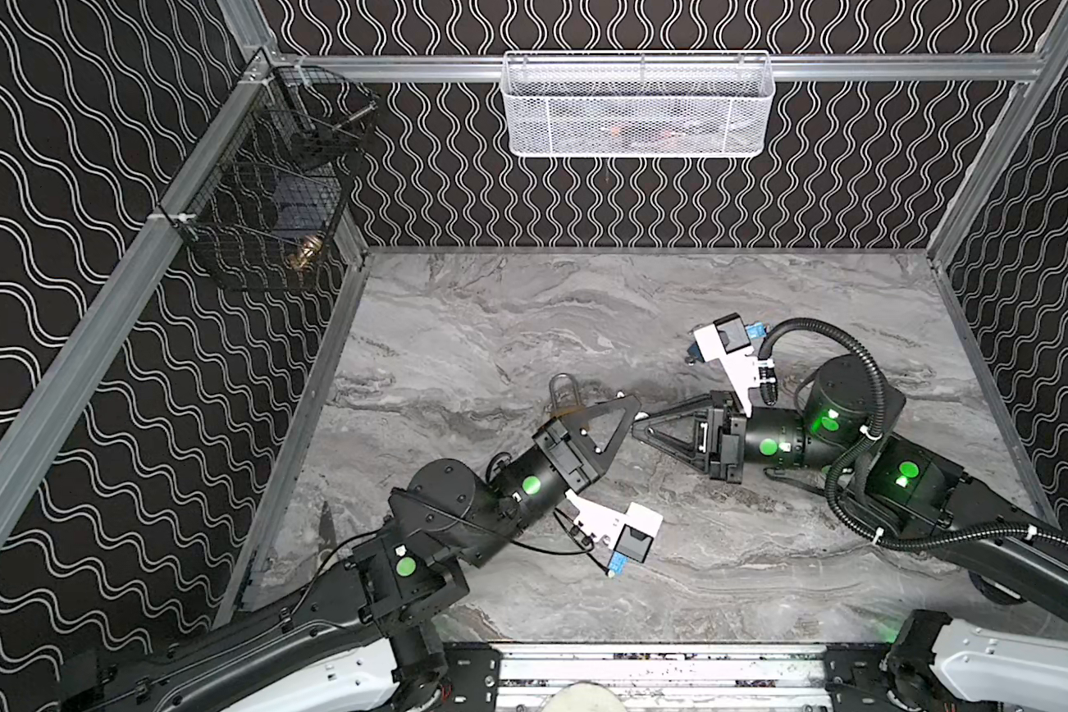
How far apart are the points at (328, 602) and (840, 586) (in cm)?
65.4
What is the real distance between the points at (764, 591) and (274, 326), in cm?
84.0
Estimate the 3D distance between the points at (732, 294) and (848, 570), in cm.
51.5
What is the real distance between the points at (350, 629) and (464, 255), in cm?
83.5
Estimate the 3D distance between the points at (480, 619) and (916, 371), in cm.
80.1
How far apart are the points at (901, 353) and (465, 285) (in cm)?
81.0
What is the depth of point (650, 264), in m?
1.215
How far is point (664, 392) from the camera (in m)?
1.030
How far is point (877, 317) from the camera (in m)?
1.133
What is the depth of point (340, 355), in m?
1.081
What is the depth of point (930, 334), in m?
1.100
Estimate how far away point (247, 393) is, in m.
0.913
